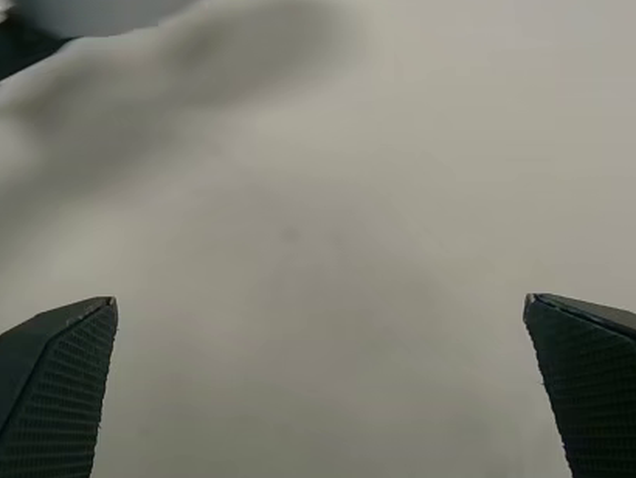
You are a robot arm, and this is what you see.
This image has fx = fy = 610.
Operator: the spot at (31, 464) further from lens than the spot at (230, 120)
Robot: nope
Operator: Depth check: is the spot at (615, 317) in front of the spot at (47, 441) from the camera's point of view?
Robot: nope
Operator: Could you work out the distance between the spot at (31, 464) and the spot at (615, 317)? Use a full sentence.
Robot: Going straight from the spot at (31, 464) to the spot at (615, 317) covers 7.7 centimeters.
Operator: From the camera, how far is the spot at (42, 322)? Use a full sentence.
Robot: The picture puts the spot at (42, 322) at a depth of 8.1 centimeters.
Operator: Judge whether the spot at (34, 413) lies more than 9 centimeters away from the camera.
Robot: nope
